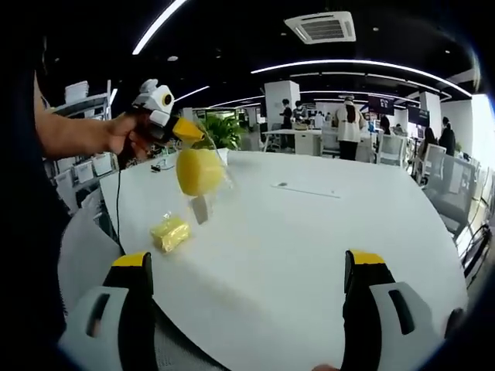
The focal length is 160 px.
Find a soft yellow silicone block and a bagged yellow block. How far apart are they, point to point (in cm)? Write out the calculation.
Soft yellow silicone block: pixel (199, 168), depth ≈ 22.4 cm
Bagged yellow block: pixel (172, 231), depth ≈ 35.5 cm
Offset in the image plane ≈ 18.2 cm
Depth offset = 35.5 − 22.4 = 13.1 cm
Distance = √(offset in the image plane² + depth offset²) = √(18.2² + 13.1²) = 22.4 cm
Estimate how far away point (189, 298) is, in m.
0.222
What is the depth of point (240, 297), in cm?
22.7
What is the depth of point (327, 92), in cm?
526.9
